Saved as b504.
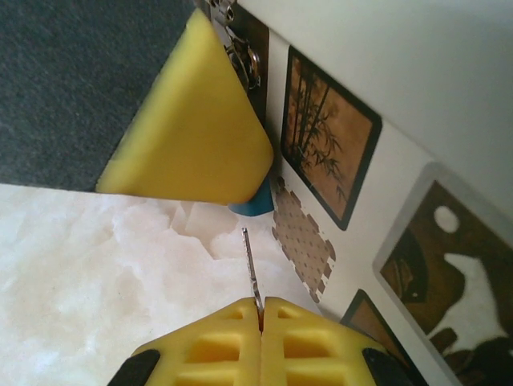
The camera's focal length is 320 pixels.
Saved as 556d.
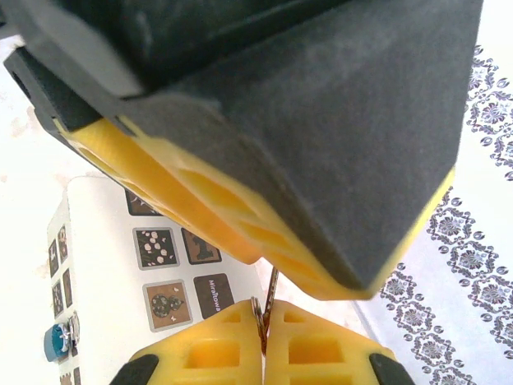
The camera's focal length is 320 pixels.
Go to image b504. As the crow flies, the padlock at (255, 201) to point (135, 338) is 9.8 cm.
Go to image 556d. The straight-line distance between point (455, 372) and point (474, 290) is 15.2 cm.
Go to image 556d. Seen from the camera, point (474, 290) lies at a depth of 50.5 cm.
